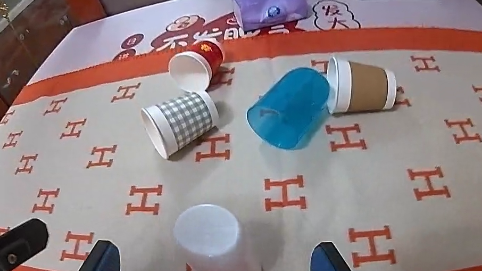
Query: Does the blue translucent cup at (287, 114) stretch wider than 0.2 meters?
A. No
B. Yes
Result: A. No
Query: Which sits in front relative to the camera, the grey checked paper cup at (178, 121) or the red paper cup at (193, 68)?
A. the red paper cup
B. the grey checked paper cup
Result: B. the grey checked paper cup
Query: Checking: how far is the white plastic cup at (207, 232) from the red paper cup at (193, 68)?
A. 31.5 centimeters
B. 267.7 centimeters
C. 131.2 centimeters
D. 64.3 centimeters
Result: A. 31.5 centimeters
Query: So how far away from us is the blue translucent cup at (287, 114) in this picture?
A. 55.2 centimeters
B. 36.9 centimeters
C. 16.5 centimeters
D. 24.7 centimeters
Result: B. 36.9 centimeters
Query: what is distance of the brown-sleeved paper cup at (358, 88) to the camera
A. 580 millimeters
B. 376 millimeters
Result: B. 376 millimeters
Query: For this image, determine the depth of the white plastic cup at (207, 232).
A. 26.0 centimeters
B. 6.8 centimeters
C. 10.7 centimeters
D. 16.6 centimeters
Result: A. 26.0 centimeters
